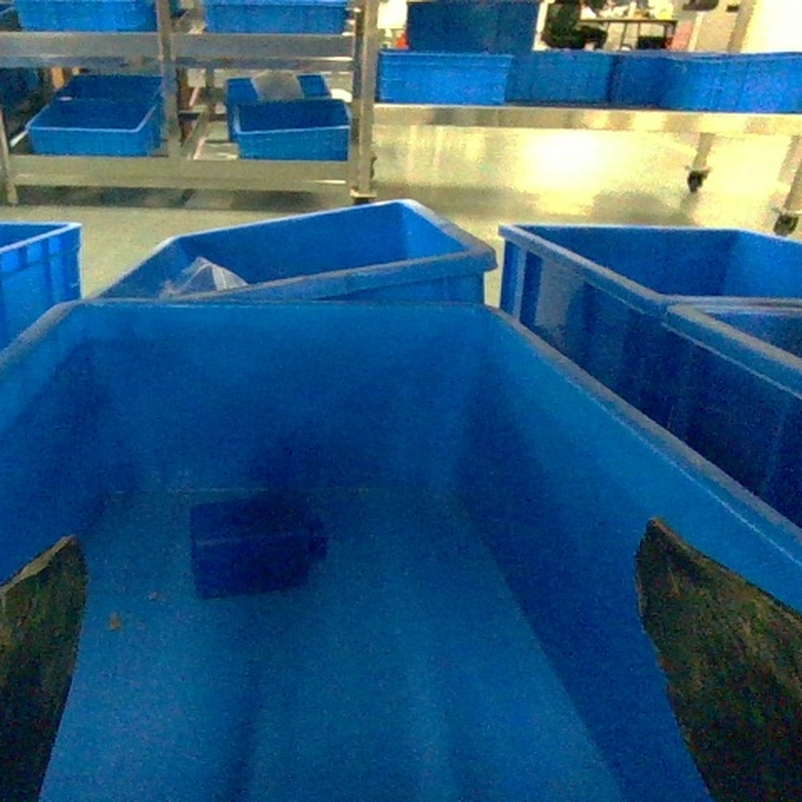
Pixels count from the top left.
How big is the gap between the gripper tips and the blue bin seen at [461, 630]? Measure in centimetres. Number only.
33
